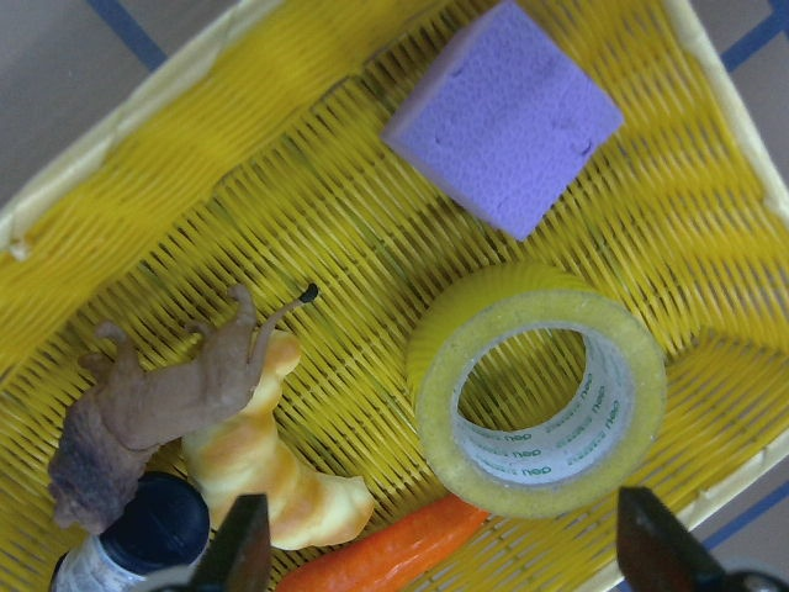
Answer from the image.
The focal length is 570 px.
[request] If I tell a helper to swap the dark-capped bottle at column 136, row 530 with the purple sponge, in which direction would they carry the dark-capped bottle at column 136, row 530 across the image, right or left?
[reply] right
[request] If a photographer sorted just the purple sponge and the carrot into near and far layers, would the carrot go in the foreground or the background?
[reply] the background
[request] A scan reads the image's pixels row by row starting from the top. Which does it reach first, the carrot or the brown toy animal?
[reply] the brown toy animal
[request] To make the brown toy animal bump the purple sponge by a sideways shove, should the shove go leftward or rightward, as the camera sees it?
[reply] rightward
[request] Would a small pan to the left move the brown toy animal closer to the edge of the picture?
[reply] no
[request] Is the dark-capped bottle at column 136, row 530's pixel x-coordinate greater than half the image width?
[reply] no
